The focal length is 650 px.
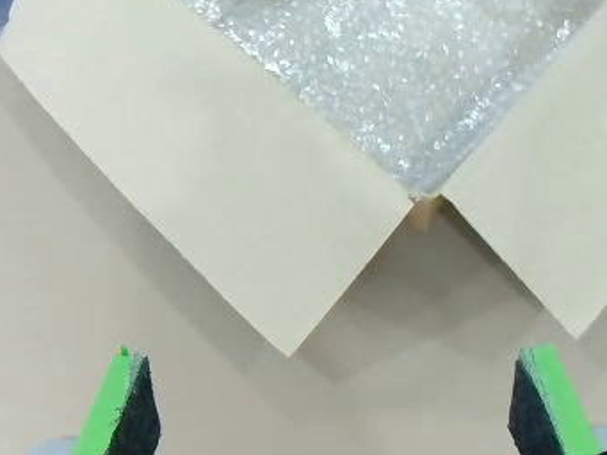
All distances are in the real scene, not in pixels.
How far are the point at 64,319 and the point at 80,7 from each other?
22.6 centimetres

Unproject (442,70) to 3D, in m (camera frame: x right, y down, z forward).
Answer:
(0.098, -0.110, 0.438)

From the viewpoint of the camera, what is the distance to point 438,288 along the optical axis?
422mm

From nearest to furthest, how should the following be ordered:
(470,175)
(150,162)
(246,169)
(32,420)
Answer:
(470,175)
(246,169)
(150,162)
(32,420)

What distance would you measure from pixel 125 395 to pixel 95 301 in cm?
35.9

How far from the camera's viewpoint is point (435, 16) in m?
0.445

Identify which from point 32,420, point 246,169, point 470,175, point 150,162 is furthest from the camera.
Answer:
point 32,420

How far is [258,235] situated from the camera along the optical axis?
1.241ft

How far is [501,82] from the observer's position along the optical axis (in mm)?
429

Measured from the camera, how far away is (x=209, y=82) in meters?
0.375

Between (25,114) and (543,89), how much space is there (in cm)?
39.4

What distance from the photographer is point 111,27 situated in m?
0.402

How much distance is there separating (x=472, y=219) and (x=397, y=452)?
172 mm

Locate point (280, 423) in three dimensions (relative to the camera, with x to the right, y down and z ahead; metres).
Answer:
(-0.016, 0.132, 0.421)

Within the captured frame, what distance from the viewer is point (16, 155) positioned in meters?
0.486

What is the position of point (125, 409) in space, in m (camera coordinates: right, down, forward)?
(-0.033, 0.034, 0.114)

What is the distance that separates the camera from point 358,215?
0.347m

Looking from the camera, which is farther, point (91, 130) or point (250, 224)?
point (91, 130)

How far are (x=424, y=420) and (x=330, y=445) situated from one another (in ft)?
0.211

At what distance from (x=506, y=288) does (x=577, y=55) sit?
0.161 meters

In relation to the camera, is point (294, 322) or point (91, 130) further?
point (91, 130)

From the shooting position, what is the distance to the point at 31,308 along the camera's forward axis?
46.1cm

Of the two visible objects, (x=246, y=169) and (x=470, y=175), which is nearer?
(x=470, y=175)
